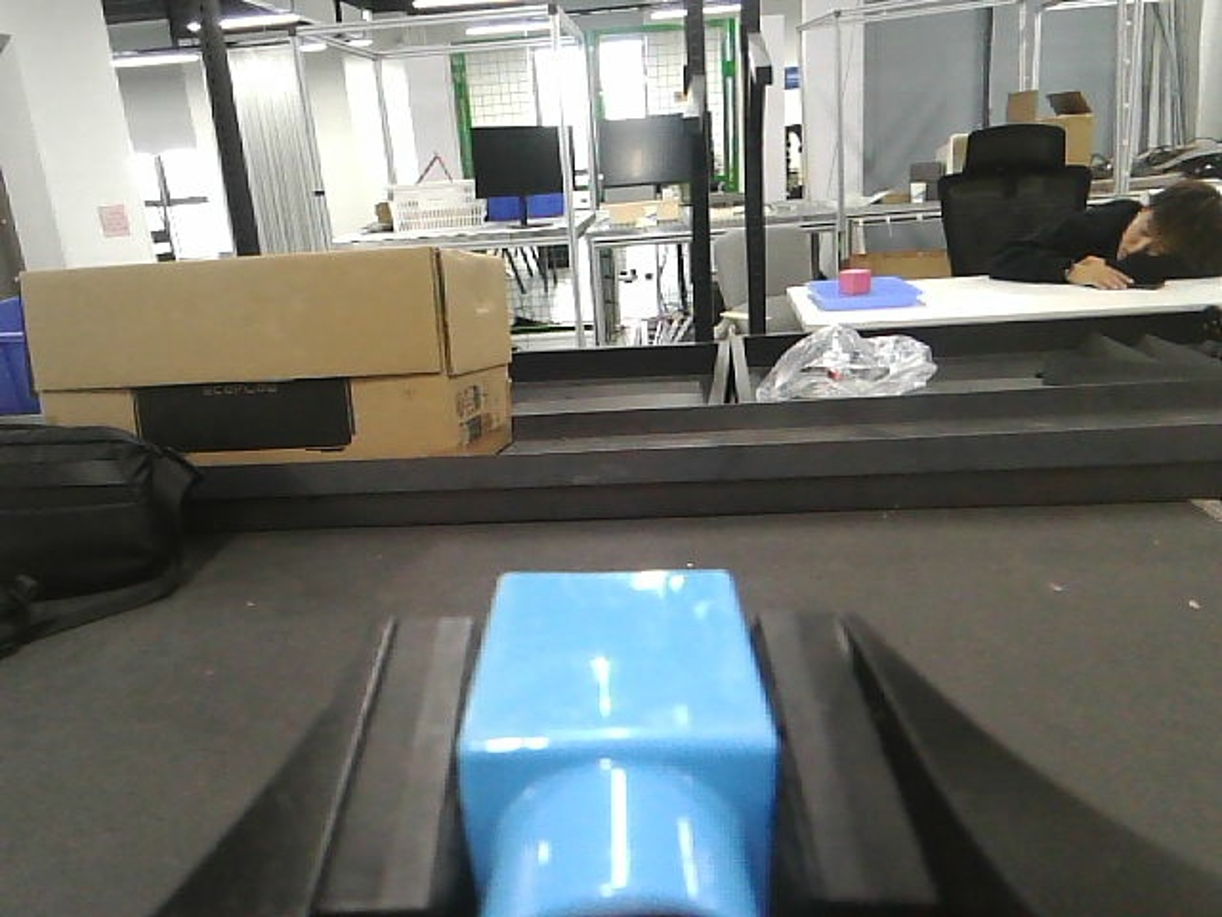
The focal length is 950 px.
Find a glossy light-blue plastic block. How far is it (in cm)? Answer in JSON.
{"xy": [615, 698], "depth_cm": 8.7}
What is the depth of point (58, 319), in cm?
100.9
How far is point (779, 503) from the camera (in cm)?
94.6
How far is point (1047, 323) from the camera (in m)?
1.746
